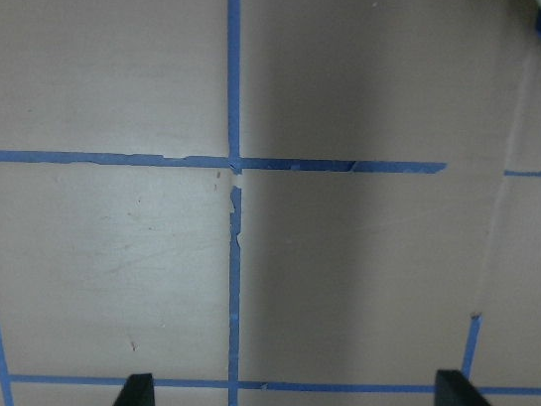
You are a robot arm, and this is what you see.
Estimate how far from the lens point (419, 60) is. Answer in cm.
That's 38.3 cm.
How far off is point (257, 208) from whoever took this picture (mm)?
The depth is 418 mm.
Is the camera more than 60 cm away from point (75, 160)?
no
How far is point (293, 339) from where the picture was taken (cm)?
Looks like 46.3 cm.
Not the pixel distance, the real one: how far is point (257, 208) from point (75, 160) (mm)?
Straight line: 165 mm.
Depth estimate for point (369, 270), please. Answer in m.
Approximately 0.441 m.
